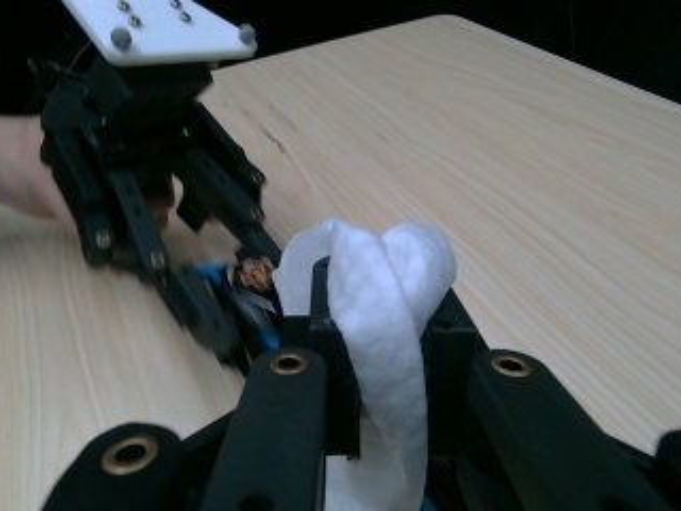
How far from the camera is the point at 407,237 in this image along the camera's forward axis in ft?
0.290

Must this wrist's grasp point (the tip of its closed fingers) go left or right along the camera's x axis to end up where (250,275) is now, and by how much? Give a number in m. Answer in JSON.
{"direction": "left", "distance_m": 0.047}

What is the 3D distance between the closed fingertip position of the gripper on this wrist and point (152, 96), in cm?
13.2

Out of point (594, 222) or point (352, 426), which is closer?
point (352, 426)

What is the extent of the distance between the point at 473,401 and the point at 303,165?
32.2 centimetres

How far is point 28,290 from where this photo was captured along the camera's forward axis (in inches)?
11.00

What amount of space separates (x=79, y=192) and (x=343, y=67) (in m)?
0.387

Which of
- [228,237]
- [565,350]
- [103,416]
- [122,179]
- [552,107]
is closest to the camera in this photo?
[122,179]

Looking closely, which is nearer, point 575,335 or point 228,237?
point 575,335

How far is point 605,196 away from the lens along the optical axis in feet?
1.090

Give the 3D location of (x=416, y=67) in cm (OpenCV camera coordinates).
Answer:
(8.1, -20.3, 50.0)

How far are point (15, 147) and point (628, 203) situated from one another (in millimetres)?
378

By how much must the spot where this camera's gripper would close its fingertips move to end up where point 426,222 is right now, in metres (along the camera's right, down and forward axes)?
(0.053, -0.029, 0.205)

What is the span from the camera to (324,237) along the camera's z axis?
3.87 inches

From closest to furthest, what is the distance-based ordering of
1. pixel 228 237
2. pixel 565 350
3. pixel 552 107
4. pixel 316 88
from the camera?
pixel 565 350, pixel 228 237, pixel 552 107, pixel 316 88

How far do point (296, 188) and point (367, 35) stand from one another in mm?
326

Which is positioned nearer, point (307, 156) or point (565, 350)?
point (565, 350)

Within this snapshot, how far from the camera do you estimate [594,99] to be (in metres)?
0.438

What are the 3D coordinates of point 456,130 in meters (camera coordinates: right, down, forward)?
(0.099, -0.107, 0.401)

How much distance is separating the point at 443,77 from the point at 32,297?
41.3cm

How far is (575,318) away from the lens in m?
0.256

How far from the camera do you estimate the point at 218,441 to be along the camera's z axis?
63mm

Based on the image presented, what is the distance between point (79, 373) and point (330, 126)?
281 mm

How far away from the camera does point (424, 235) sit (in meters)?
0.089

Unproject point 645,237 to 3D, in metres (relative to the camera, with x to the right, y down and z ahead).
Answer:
(0.196, -0.012, 0.302)

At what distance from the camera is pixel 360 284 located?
3.13 inches

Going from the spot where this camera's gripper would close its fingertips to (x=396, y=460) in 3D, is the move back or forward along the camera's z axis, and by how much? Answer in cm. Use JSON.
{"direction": "back", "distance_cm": 3.3}
